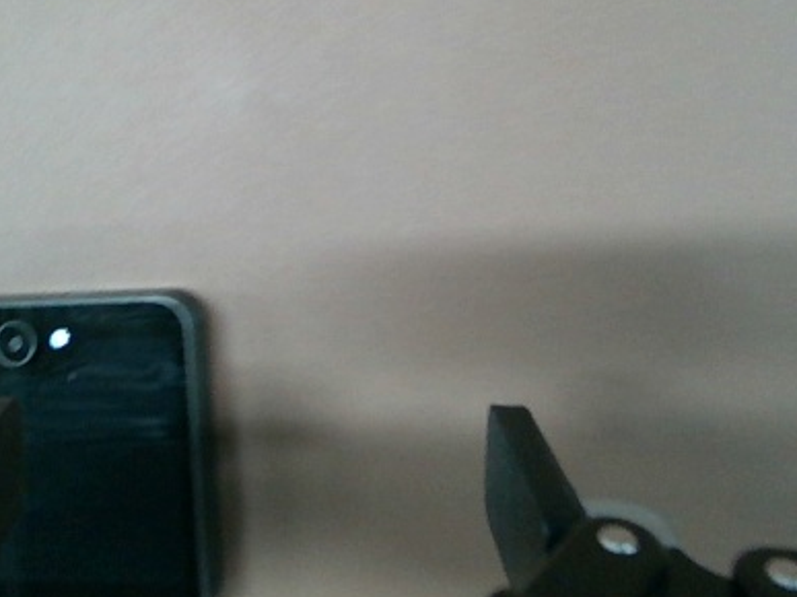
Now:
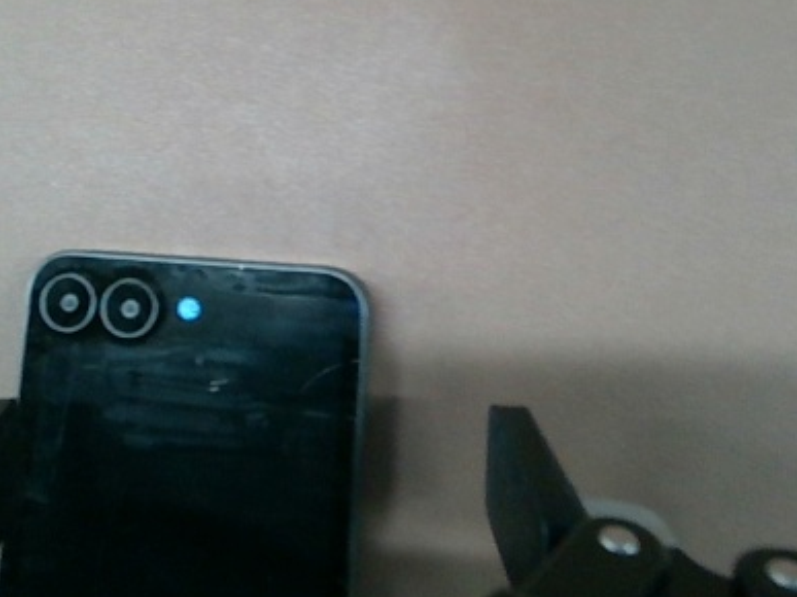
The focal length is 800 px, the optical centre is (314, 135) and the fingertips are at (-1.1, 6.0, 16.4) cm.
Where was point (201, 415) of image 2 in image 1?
[77, 417]
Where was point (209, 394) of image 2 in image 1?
[81, 400]
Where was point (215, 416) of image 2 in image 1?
[87, 416]
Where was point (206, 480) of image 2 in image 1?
[89, 465]
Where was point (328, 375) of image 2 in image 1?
[167, 377]
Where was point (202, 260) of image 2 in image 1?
[67, 298]
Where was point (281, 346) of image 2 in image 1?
[130, 359]
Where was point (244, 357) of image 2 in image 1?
[104, 369]
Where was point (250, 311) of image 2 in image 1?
[105, 335]
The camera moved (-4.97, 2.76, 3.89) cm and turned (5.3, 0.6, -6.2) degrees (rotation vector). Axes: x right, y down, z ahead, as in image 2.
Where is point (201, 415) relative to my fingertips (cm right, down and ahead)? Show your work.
Same point in image 1: (77, 417)
Lens distortion: small
With the camera's turn undone = (77, 417) rotated by (-5.3, -0.6, 6.2) degrees = (25, 475)
Shift in x = 25 - 201 = -176 px
Pixels from centre = 25 - 314 = -289 px
Depth = (focal length * move right - pixels from centre * move ahead) / shift = (800 * (-4.97) - (-289) * 3.89) / (-176) = (-3976 - (-1124.21)) / (-176) = -2851.79 / (-176) = 16.2 cm
Right of the camera = (x - centre x) * depth / focal length = (201 - 314) * 16.2 / 800 = -2.3 cm
Down from the camera = (y - centre y) * depth / focal length = (415 - 135) * 16.2 / 800 = 5.7 cm
Offset = (right, down, depth) - fingertips = (-2.3, 5.7, 16.2) - (-1.1, 6.0, 16.4) = (-1.2, -0.3, -0.2) cm
Between the fingers? yes
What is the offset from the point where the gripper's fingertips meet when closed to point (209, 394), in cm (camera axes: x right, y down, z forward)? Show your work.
Same point in image 1: (81, 400)
Lens distortion: small
With the camera's turn undone = (81, 400) rotated by (-5.3, -0.6, 6.2) degrees = (31, 457)
Shift in x = 31 - 209 = -178 px
Pixels from centre = 31 - 314 = -283 px
Depth = (focal length * move right - pixels from centre * move ahead) / shift = (800 * (-4.97) - (-283) * 3.89) / (-178) = (-3976 - (-1100.87)) / (-178) = -2875.13 / (-178) = 16.2 cm
Right of the camera = (x - centre x) * depth / focal length = (209 - 314) * 16.2 / 800 = -2.1 cm
Down from the camera = (y - centre y) * depth / focal length = (394 - 135) * 16.2 / 800 = 5.2 cm
Offset = (right, down, depth) - fingertips = (-2.1, 5.2, 16.2) - (-1.1, 6.0, 16.4) = (-1.0, -0.8, -0.2) cm
Between the fingers? yes
